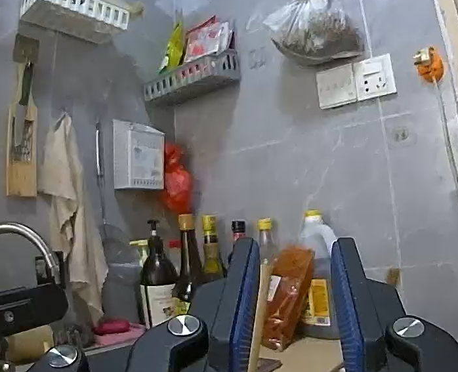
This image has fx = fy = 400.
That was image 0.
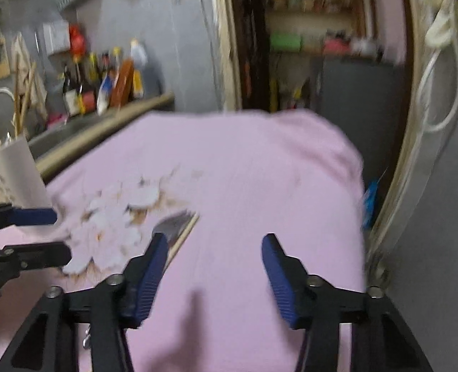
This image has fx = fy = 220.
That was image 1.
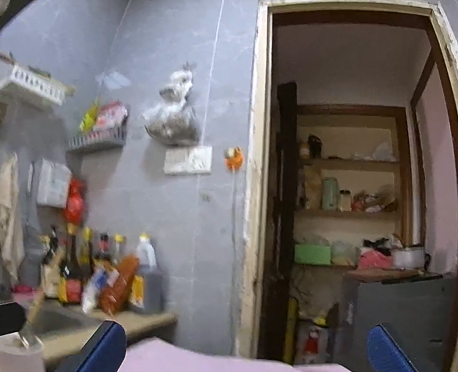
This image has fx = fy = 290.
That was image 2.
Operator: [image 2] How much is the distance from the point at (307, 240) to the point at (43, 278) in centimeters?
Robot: Looks like 174.8 centimeters.
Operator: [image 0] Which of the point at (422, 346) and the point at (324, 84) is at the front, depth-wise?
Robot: The point at (422, 346) is the nearer one.
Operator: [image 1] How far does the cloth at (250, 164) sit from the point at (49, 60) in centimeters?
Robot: approx 106.3 centimeters
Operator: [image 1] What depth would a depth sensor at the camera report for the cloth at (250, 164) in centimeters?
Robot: That's 30.5 centimeters.
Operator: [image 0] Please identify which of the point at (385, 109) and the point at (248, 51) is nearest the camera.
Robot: That would be the point at (385, 109).
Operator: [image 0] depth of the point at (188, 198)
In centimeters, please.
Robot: It's 102.3 centimeters away.
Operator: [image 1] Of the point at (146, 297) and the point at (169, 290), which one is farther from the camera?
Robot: The point at (169, 290) is the more distant one.
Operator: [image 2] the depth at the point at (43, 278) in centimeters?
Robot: Its depth is about 83.6 centimeters.
